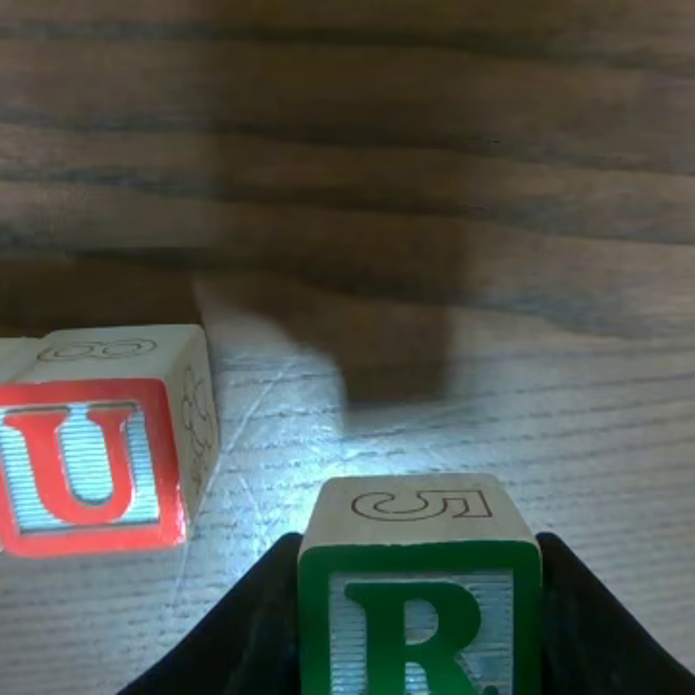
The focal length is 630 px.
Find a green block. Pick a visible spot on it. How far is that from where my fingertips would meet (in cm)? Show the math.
Where the fingertips would meet: at (403, 570), depth: about 9.5 cm
Green block: at (419, 566), depth: about 7.6 cm
Ahead = object depth - fingertip depth = 7.6 - 9.5 = -1.9 cm
Right of the fingertips: about 0.2 cm
Down from the fingertips: about -0.7 cm
Distance = sqrt(ahead^2 + right^2 + down^2) = sqrt((-1.9)^2 + 0.2^2 + (-0.7)^2) = 2.0 cm
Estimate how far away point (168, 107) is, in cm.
11.1
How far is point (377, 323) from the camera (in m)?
0.127
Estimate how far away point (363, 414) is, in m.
0.133
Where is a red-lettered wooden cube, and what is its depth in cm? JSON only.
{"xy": [93, 433], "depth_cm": 9.6}
